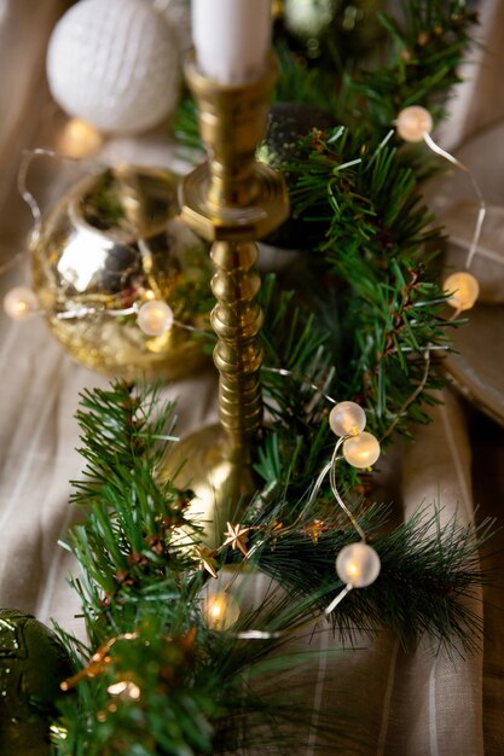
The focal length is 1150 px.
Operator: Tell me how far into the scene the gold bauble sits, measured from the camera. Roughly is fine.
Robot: 500 mm
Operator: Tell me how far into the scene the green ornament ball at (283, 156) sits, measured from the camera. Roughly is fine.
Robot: 473 mm
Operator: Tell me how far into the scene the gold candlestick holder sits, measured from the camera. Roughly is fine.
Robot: 400 mm
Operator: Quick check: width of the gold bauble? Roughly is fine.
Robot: 78 mm
